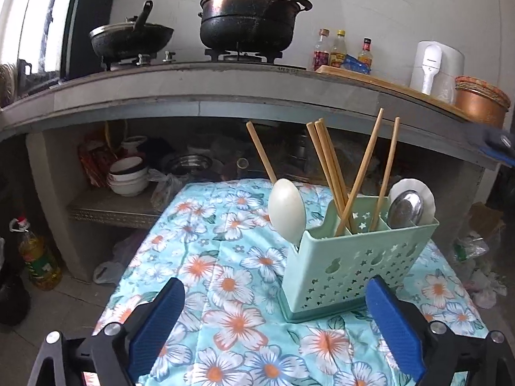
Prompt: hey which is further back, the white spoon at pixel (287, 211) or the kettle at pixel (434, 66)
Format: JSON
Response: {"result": "kettle"}

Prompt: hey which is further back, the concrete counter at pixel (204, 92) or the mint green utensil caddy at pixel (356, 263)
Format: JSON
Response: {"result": "concrete counter"}

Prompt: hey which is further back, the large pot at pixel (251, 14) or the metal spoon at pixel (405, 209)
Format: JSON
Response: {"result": "large pot"}

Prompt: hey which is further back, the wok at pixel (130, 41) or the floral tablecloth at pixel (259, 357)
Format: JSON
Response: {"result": "wok"}

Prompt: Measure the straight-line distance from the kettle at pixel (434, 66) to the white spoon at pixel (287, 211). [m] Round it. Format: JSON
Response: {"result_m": 0.90}

